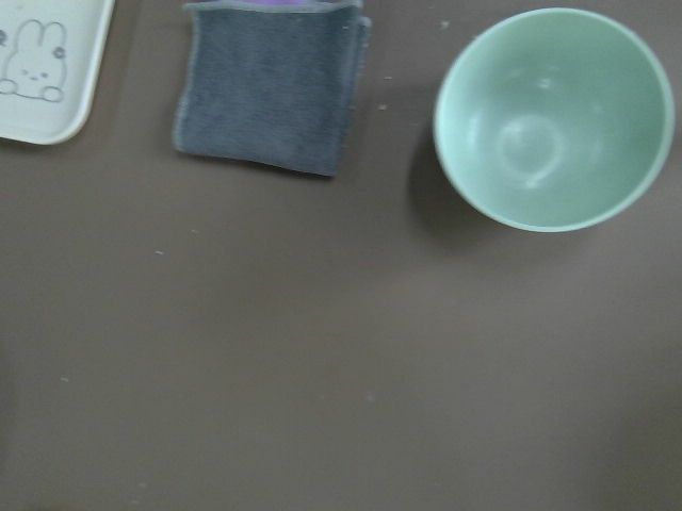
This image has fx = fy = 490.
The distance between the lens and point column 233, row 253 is 36.7 centimeters.
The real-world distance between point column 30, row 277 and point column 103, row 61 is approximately 17.9 centimeters.
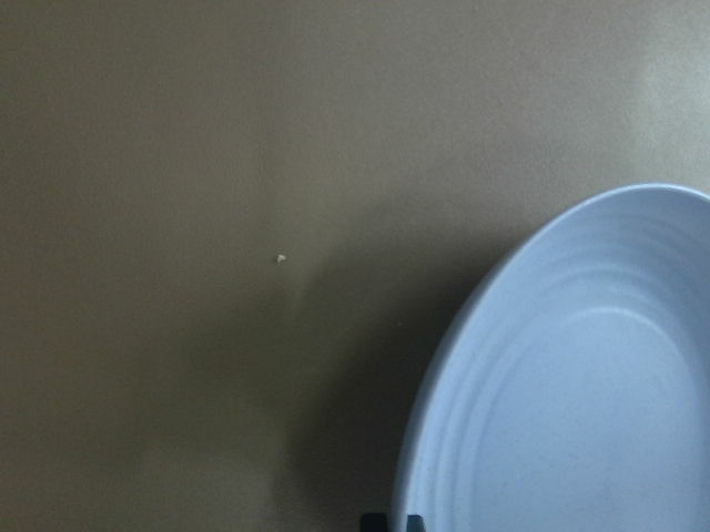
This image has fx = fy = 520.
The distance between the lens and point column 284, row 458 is 17.2 centimeters.
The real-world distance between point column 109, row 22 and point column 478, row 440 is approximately 17.4 centimeters.
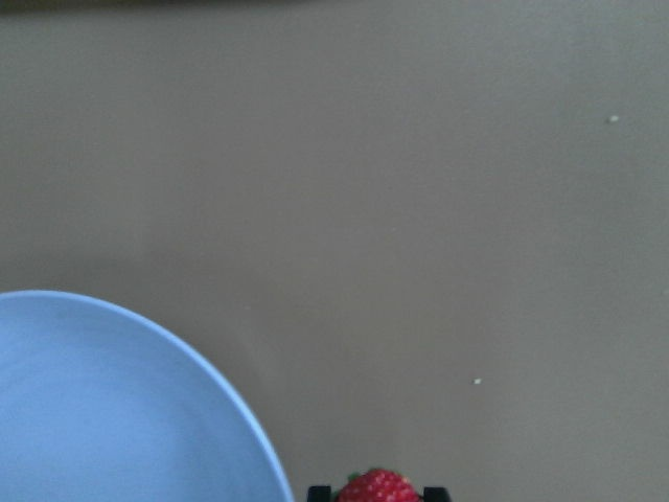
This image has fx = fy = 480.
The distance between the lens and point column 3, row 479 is 24.1 centimeters.
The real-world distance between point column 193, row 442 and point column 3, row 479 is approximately 10.6 centimeters.
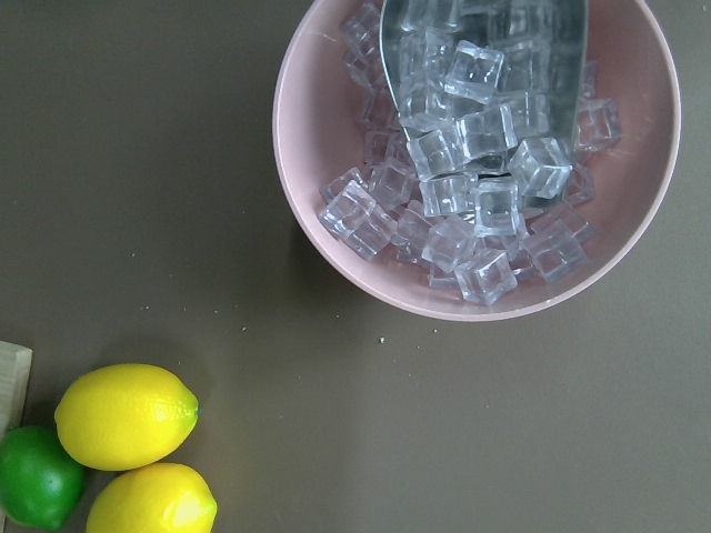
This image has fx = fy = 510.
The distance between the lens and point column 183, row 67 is 37.0 centimeters.
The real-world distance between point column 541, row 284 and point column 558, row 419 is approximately 12.5 centimeters.
